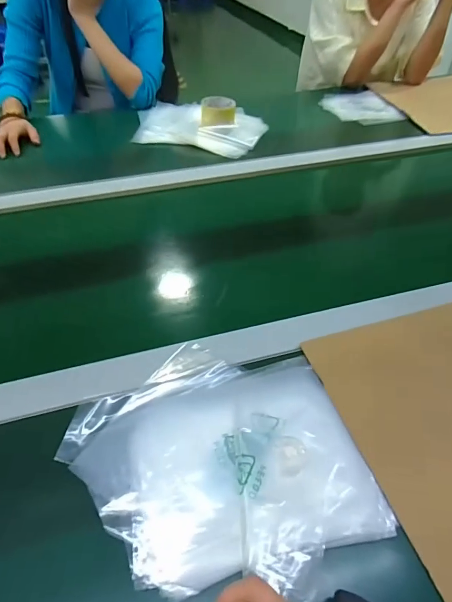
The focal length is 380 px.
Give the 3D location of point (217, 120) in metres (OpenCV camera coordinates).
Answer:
(-0.020, -0.430, 0.916)

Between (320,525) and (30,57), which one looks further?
(30,57)

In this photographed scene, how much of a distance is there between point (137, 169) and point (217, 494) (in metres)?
0.978

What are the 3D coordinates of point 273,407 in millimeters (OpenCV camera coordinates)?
(52, 115, 408)

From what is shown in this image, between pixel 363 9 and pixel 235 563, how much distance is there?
134.9 cm

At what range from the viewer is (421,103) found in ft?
3.992

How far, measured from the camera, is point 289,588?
0.952ft

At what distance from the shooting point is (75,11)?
3.028ft

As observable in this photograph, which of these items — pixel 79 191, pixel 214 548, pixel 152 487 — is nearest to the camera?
pixel 214 548

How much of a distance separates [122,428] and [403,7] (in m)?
1.271

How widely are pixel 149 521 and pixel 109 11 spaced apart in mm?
1195

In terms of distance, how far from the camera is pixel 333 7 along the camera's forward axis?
41.93 inches

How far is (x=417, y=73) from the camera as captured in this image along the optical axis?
1.169 meters

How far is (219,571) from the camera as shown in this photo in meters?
0.307

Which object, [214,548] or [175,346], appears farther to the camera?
[175,346]

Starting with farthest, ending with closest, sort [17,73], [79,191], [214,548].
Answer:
[17,73] > [79,191] > [214,548]

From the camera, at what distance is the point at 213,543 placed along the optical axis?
0.318m

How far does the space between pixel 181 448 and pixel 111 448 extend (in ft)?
0.243

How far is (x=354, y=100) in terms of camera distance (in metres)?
1.053

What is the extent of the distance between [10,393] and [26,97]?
931mm

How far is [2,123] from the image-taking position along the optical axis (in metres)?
0.886

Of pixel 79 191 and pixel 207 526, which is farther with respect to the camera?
pixel 79 191

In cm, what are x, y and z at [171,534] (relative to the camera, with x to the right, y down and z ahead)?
(-4.7, 20.1, 32.4)
